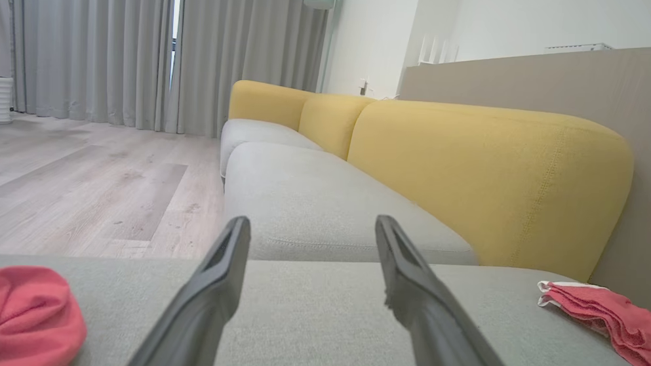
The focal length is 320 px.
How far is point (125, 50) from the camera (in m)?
3.02
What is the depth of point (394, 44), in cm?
196.0
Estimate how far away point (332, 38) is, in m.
3.22
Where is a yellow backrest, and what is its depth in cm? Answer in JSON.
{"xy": [518, 175], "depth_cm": 73.6}
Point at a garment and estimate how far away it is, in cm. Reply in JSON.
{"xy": [649, 342], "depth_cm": 34.4}
